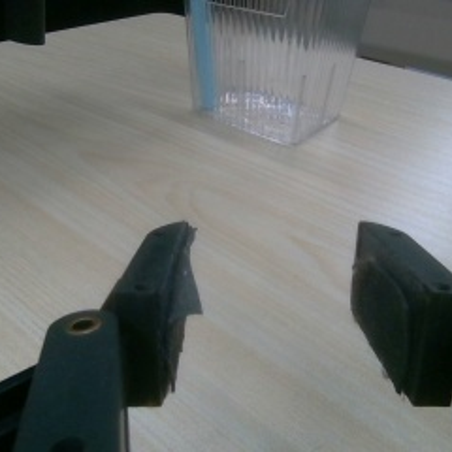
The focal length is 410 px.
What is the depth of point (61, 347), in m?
0.061
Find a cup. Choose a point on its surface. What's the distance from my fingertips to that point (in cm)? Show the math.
Where the fingertips would meet: pixel (267, 249), depth ≈ 11.2 cm
Cup: pixel (272, 48), depth ≈ 25.8 cm
Ahead = object depth − fingertip depth = 25.8 − 11.2 = 14.6 cm
Right of the fingertips ≈ 1.5 cm
Down from the fingertips ≈ -11.9 cm
Total distance = √(ahead² + right² + down²) = √(14.6² + 1.5² + (-11.9)²) = 18.9 cm
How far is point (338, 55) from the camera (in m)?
0.282
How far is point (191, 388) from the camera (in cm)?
14.8
